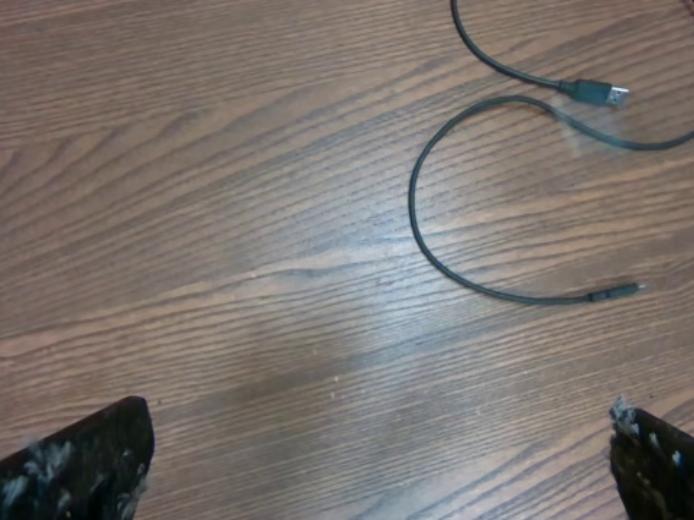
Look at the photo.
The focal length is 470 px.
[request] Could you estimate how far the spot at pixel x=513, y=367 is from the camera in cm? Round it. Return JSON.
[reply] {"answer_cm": 31}
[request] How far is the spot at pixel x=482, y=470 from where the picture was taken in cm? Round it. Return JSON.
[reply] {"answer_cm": 30}
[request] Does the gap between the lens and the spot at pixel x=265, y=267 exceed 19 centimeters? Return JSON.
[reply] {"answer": true}
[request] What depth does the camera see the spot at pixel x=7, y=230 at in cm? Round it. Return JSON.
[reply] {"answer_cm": 33}
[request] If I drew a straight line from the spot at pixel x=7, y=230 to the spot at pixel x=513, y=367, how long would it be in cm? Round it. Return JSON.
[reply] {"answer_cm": 35}
